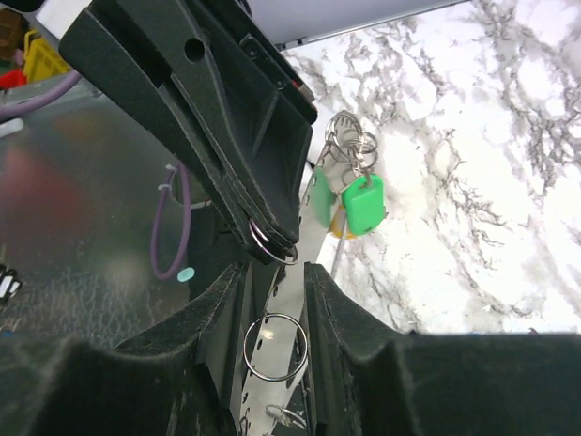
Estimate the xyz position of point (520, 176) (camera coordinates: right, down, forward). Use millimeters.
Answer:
(279, -51, 439)

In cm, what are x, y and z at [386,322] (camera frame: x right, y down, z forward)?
(10.4, 11.3, 39.5)

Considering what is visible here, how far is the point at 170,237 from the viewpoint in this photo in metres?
0.502

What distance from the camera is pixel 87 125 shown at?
25.48 inches

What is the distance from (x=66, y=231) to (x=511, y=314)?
0.592 m

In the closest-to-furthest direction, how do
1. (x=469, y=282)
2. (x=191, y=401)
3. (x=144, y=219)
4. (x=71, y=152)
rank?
(x=191, y=401), (x=469, y=282), (x=144, y=219), (x=71, y=152)

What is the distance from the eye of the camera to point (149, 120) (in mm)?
148

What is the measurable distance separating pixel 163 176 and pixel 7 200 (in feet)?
0.915

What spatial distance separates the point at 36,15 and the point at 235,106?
9.7 cm

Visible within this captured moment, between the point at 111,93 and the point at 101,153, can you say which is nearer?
the point at 111,93

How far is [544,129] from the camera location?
1.513 feet

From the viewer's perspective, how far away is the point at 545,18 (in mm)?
546

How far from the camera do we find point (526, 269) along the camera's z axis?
0.389m

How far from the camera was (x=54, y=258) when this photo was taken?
52.6cm

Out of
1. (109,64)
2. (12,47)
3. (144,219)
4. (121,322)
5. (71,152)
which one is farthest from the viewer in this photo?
(12,47)

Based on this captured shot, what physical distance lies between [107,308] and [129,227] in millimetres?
116

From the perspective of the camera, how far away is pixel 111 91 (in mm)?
151

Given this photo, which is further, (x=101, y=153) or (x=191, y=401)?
(x=101, y=153)

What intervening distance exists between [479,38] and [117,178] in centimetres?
59.5

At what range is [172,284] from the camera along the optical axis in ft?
1.540

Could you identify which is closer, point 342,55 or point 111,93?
point 111,93

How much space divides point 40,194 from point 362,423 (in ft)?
2.237

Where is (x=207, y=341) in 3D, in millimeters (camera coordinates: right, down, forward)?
(-17, 26, 77)
